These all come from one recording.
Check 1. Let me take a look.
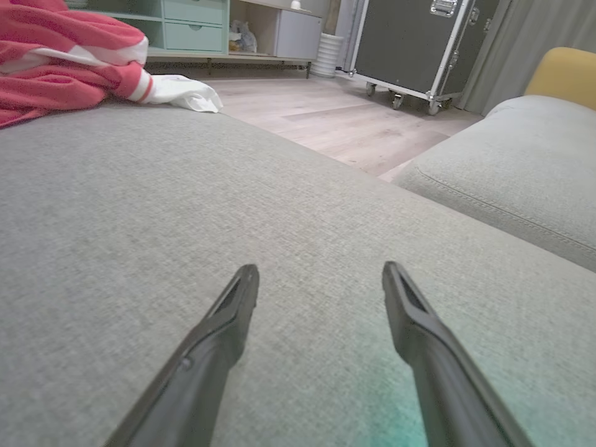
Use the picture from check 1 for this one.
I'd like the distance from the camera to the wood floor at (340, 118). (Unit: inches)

76.6 inches

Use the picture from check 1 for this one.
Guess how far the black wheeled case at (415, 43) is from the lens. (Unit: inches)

86.1 inches

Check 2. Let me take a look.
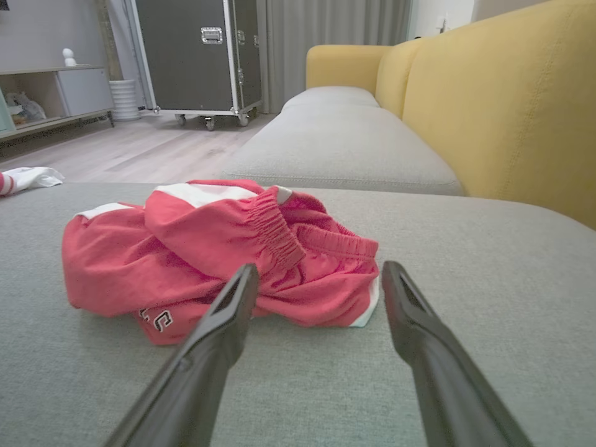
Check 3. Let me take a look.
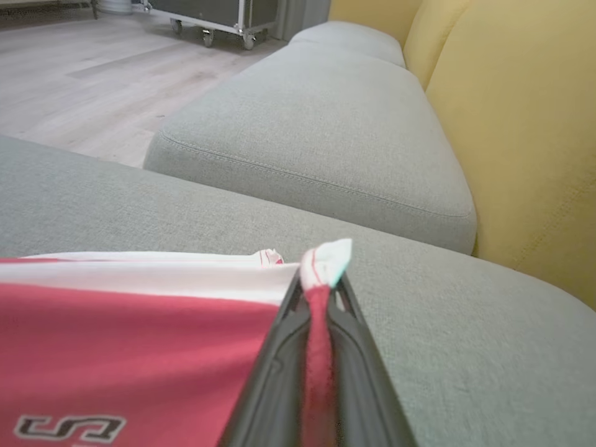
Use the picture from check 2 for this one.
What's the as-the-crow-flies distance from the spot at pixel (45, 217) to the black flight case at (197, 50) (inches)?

99.0 inches

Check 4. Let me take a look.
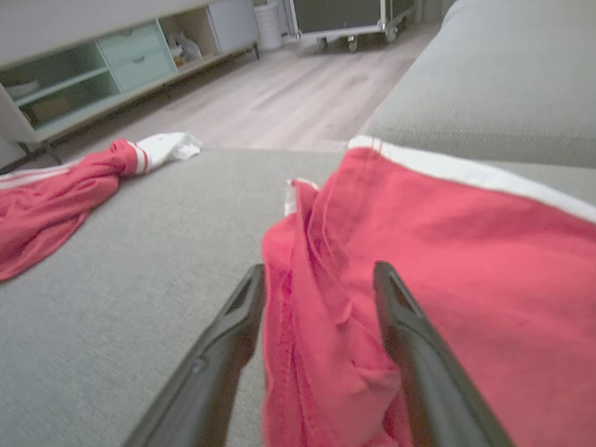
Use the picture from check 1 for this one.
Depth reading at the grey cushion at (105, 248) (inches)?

5.3 inches

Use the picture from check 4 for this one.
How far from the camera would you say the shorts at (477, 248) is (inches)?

5.1 inches

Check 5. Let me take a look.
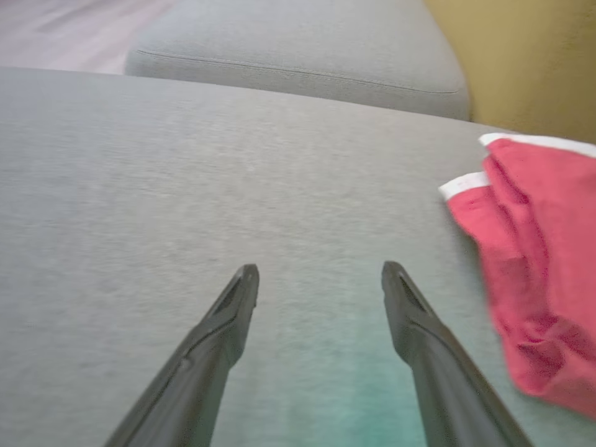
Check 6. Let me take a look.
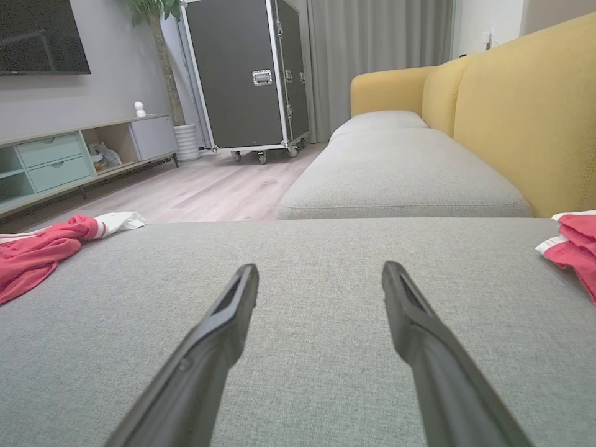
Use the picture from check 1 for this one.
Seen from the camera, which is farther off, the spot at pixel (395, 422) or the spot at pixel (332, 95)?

the spot at pixel (332, 95)

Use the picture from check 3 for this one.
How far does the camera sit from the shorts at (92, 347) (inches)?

5.1 inches

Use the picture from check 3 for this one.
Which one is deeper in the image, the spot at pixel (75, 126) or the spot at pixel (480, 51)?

the spot at pixel (75, 126)

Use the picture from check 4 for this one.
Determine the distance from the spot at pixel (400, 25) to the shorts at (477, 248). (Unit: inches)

125.1 inches

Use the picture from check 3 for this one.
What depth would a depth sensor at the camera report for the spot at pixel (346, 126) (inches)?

22.1 inches

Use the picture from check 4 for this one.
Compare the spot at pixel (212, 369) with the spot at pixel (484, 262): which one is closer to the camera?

the spot at pixel (212, 369)

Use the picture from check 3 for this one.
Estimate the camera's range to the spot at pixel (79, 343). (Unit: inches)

5.1 inches

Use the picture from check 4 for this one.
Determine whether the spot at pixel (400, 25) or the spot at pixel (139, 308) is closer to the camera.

the spot at pixel (139, 308)

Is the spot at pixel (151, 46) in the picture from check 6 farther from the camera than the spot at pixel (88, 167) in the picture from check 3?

yep

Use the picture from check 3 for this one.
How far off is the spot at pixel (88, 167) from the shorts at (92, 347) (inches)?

9.9 inches

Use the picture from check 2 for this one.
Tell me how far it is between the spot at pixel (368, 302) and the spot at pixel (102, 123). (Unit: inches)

139.3 inches

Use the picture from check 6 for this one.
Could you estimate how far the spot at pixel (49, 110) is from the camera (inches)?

91.6 inches

